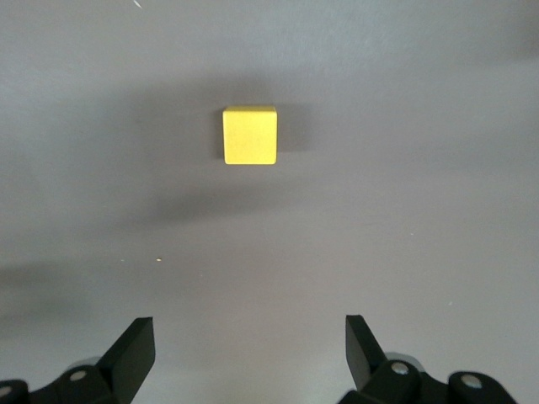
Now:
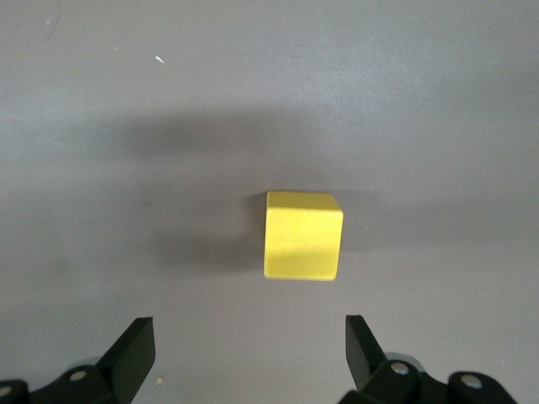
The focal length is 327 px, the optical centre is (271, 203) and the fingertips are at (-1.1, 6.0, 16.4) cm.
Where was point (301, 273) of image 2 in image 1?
[251, 159]
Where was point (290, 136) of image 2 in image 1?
[240, 62]
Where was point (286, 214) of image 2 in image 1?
[237, 115]
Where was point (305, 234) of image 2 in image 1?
[251, 130]
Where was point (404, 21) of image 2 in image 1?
out of view
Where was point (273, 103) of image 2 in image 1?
[226, 37]
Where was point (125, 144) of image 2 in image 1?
[117, 71]
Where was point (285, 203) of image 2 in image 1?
[236, 108]
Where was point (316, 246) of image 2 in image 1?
[259, 138]
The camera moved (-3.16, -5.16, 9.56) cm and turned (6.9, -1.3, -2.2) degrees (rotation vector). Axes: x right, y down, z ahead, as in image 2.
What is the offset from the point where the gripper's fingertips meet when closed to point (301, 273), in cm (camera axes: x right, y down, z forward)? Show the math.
In image 1: (251, 159)
Lens distortion: small
Without the rotation = (251, 159) rotated by (-6.9, 1.3, 2.2) degrees = (260, 198)
Disparity in y = 198 − 273 = -75 px
Pixels from centre = 198 − 203 = -5 px
Depth = (focal length × move down − pixels from centre × move ahead) ÷ disparity = (327 × (-5.16) − (-5) × 9.56) ÷ (-75) = (-1687.32 − (-47.8)) ÷ (-75) = -1639.52 ÷ (-75) = 21.9 cm
Right of the camera = (x − centre x) × depth ÷ focal length = (301 − 271) × 21.9 ÷ 327 = 2.0 cm
Down from the camera = (y − centre y) × depth ÷ focal length = (273 − 203) × 21.9 ÷ 327 = 4.7 cm
Offset = (right, down, depth) − fingertips = (2.0, 4.7, 21.9) − (-1.1, 6.0, 16.4) = (3.1, -1.3, 5.5) cm
Would closing now pinch that exact spot? no
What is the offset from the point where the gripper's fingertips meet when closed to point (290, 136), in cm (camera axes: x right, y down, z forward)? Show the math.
In image 1: (240, 62)
Lens distortion: small
Without the rotation = (240, 62) rotated by (-6.9, 1.3, 2.2) degrees = (253, 106)
Disparity in x = 253 − 290 = -37 px
Pixels from centre = 253 − 271 = -18 px
Depth = (focal length × move right − pixels from centre × move ahead) ÷ disparity = (327 × (-3.16) − (-18) × 9.56) ÷ (-37) = (-1033.32 − (-172.08)) ÷ (-37) = -861.24 ÷ (-37) = 23.3 cm
Right of the camera = (x − centre x) × depth ÷ focal length = (290 − 271) × 23.3 ÷ 327 = 1.4 cm
Down from the camera = (y − centre y) × depth ÷ focal length = (136 − 203) × 23.3 ÷ 327 = -4.8 cm
Offset = (right, down, depth) − fingertips = (1.4, -4.8, 23.3) − (-1.1, 6.0, 16.4) = (2.5, -10.8, 6.9) cm
Would closing now pinch that exact spot? no
